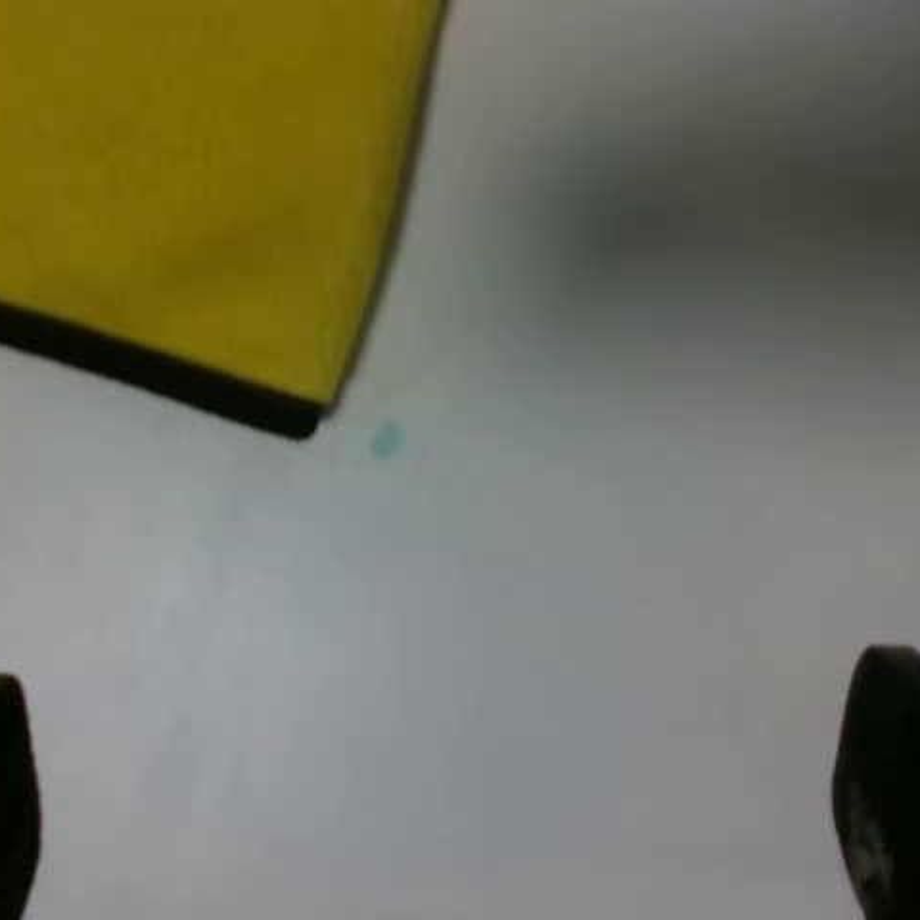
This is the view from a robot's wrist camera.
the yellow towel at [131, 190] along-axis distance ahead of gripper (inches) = 5.9
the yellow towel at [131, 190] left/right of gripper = left
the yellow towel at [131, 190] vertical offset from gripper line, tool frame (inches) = up by 1.3
